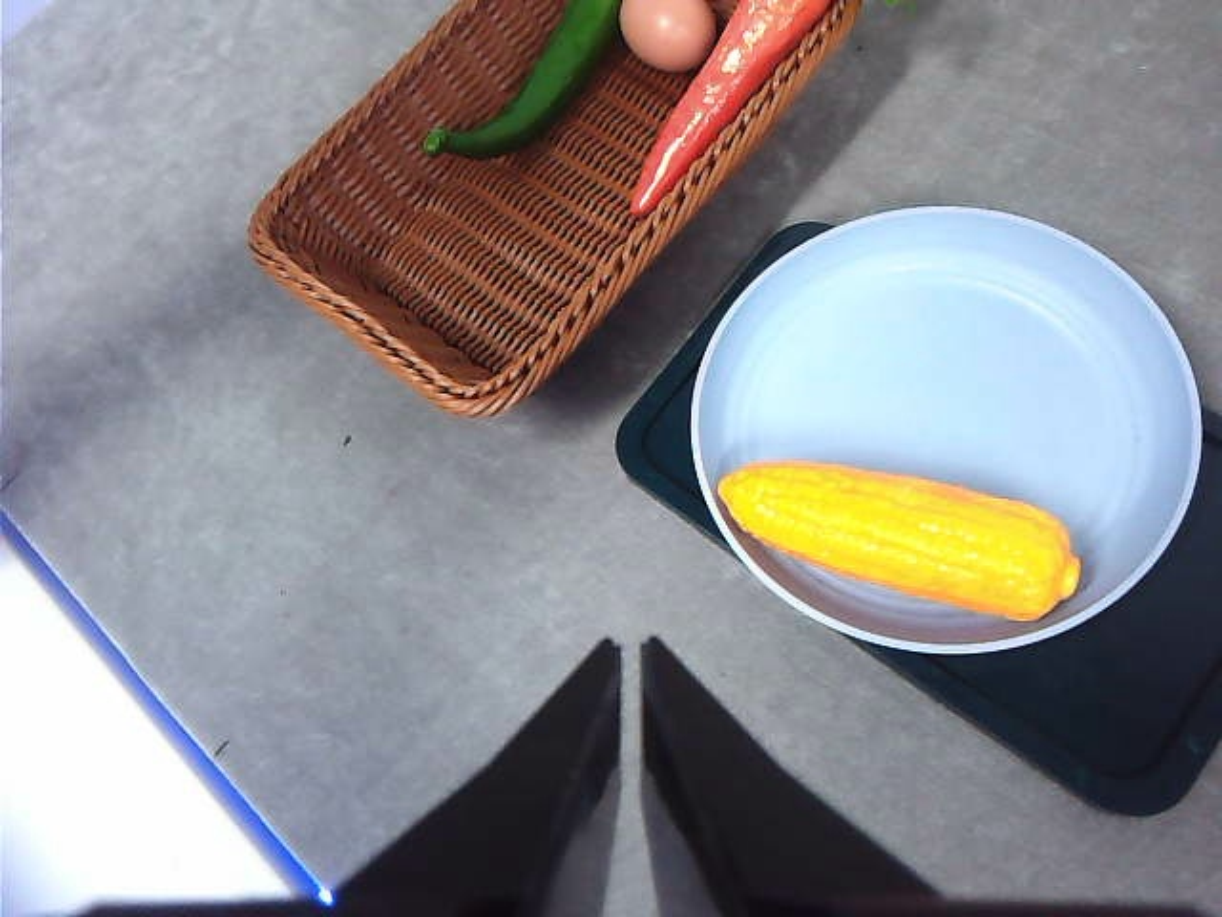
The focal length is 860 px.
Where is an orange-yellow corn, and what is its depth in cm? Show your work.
Location: (898, 539)
Edge pixels: (718, 484), (1079, 577)
Apparent size = sqrt((1079 - 718)^2 + (577 - 484)^2) = 373 px
Actual size ≈ 13.9 cm
Depth = focal length * actual size / apparent size = 860 * 13.9 / 373 = 32.0 cm
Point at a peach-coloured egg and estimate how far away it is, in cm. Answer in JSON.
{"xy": [669, 29], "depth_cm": 44.6}
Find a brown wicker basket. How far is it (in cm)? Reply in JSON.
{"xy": [419, 247], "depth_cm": 47.9}
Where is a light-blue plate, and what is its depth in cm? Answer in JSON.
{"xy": [917, 323], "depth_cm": 40.1}
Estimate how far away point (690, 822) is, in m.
0.077
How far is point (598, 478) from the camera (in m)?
0.412
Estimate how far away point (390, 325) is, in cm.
41.2
